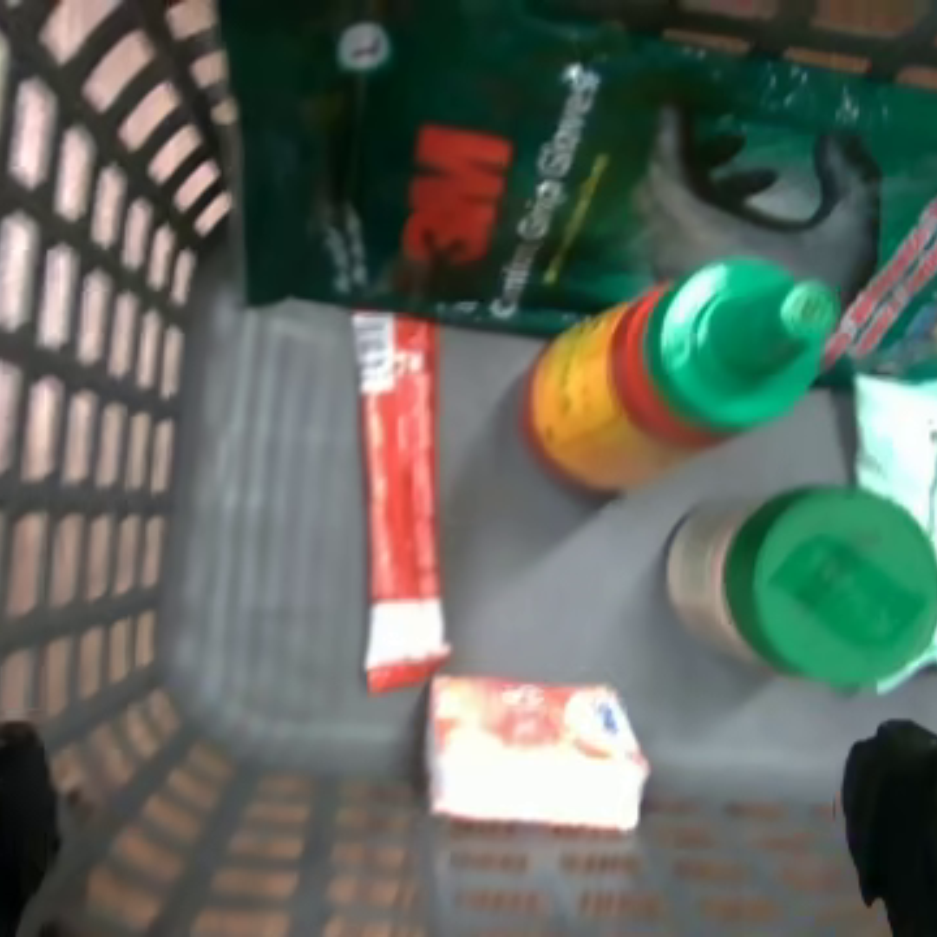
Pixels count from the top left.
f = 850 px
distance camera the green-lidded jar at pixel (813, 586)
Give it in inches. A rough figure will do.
11 inches or so.

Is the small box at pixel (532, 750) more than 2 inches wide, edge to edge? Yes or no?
Yes

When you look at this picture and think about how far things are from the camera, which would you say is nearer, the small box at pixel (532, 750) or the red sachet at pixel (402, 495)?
The closer one is the small box.

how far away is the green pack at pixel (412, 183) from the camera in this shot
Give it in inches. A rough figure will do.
Looks like 11 inches.

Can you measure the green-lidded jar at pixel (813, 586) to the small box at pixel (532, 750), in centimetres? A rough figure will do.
About 11 centimetres, straight-line.

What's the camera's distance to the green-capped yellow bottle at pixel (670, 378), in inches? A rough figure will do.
Roughly 8 inches from the viewpoint.

